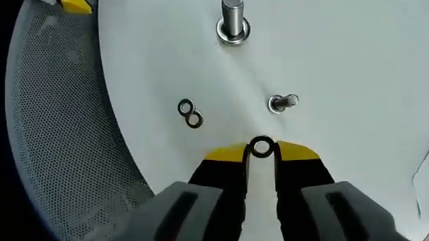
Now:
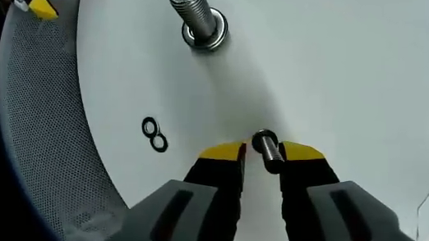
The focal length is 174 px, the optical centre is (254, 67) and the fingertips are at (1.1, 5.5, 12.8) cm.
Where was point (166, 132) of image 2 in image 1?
[201, 110]
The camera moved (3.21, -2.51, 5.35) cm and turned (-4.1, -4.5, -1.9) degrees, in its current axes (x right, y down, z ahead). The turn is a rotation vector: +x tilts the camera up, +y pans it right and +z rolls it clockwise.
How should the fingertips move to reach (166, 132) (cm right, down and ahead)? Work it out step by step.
Same point in image 1: (201, 110)
Lens distortion: too large to triangulate
Estimated depth ~ 12.9 cm
Right of the camera ~ -7.6 cm
Down from the camera ~ 5.7 cm
Offset = (right, down, depth) - fingertips = (-7.6, 5.7, 12.9) - (1.1, 5.5, 12.8) = (-8.7, 0.2, 0.1) cm
Between the fingers? no
